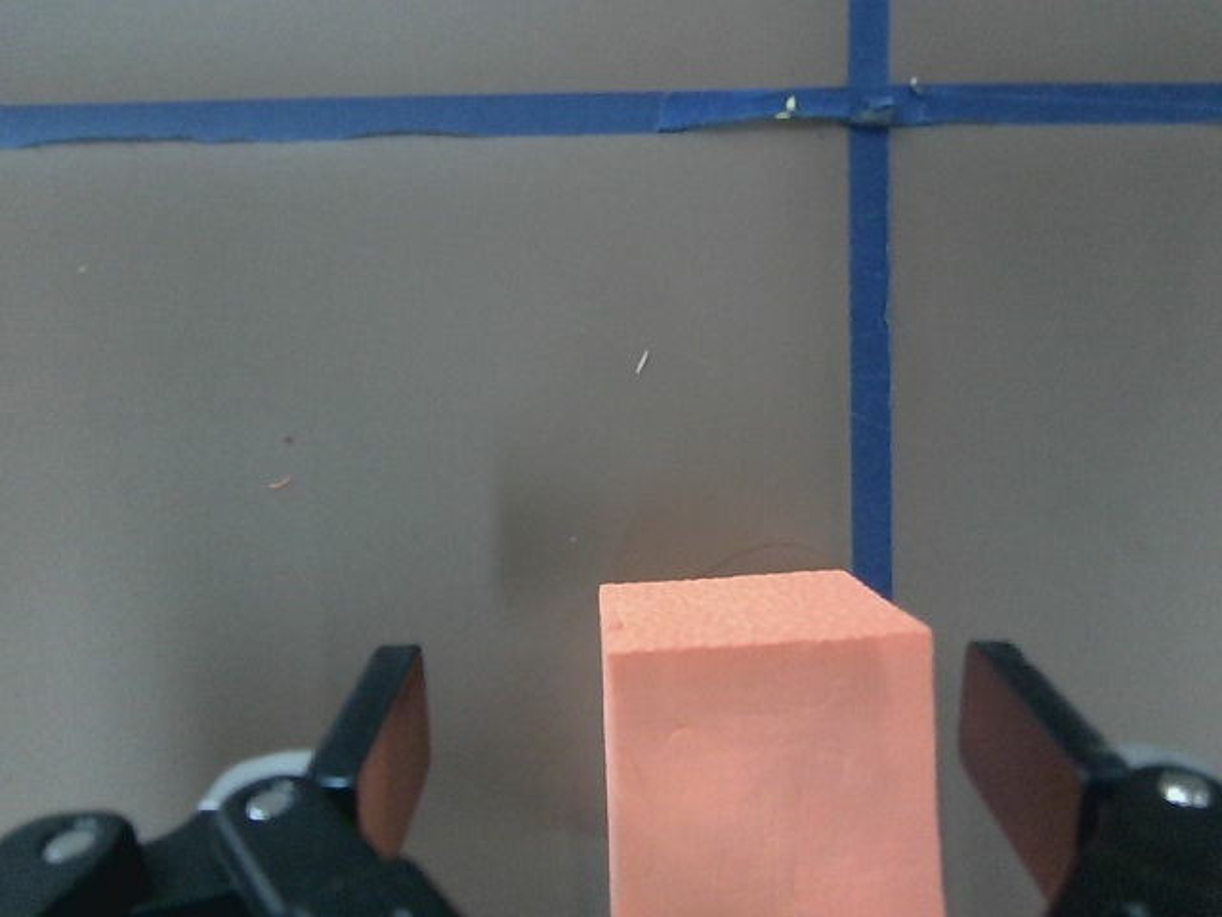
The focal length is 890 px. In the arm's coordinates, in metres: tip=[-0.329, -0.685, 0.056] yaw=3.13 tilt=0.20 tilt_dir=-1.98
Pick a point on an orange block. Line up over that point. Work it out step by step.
Orange block: at (770, 698)
Where the gripper would land: (691, 672)
Error right in the image ≈ 0.013 m
Error up in the image ≈ -0.004 m
Image right, in the arm's axes = (cos(yaw), sin(yaw)) = (cos(3.13), sin(3.13)) = (-1.000, 0.012)
Image up, in the arm's axes = (-sin(yaw), cos(yaw)) = (-0.012, -1.000)
Move = error right × image right + error up × image up = 0.013 × (-1.000, 0.012) + (-0.004) × (-0.012, -1.000) = (-0.013, 0.004) m
Target = tip + move = (-0.329, -0.685) + (-0.013, 0.004) = (-0.342, -0.681) m
Distance to move = √((-0.013)² + 0.004²) = 0.014 m
Already lined up (within 0.02 m)? 0.014 < 0.02, so yes
